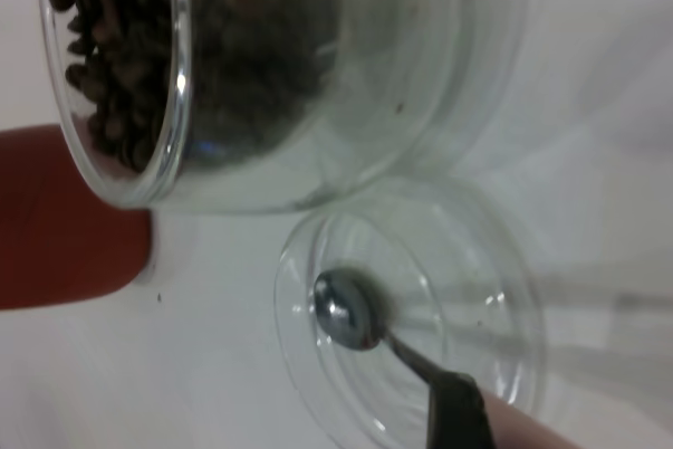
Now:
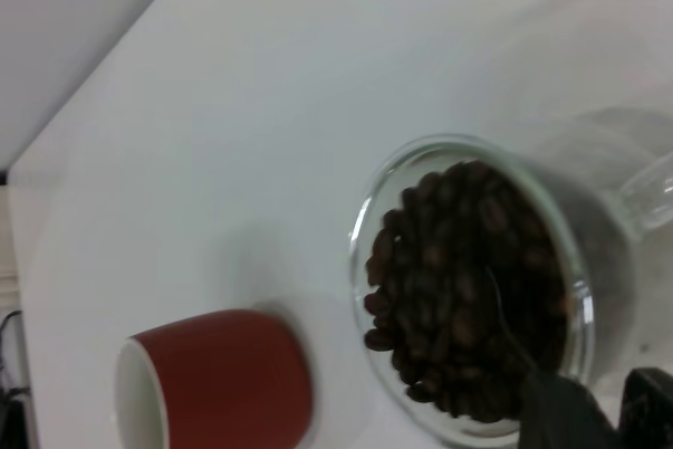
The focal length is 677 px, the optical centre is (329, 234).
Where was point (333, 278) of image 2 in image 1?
hidden
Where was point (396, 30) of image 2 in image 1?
out of view
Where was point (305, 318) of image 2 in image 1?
hidden
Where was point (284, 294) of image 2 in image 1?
hidden
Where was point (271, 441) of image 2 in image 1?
[98, 264]
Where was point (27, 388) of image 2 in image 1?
out of view
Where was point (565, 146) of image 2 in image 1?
out of view
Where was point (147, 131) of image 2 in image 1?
out of view
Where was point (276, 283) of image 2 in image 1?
hidden
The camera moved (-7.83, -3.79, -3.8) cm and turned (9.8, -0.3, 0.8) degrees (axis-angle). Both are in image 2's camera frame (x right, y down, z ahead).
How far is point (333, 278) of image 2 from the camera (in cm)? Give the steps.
Same point in image 1: hidden, so can't triangulate
Depth: about 35.6 cm
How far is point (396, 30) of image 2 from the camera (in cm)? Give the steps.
Same point in image 1: out of view, so can't triangulate
Depth: about 30.1 cm
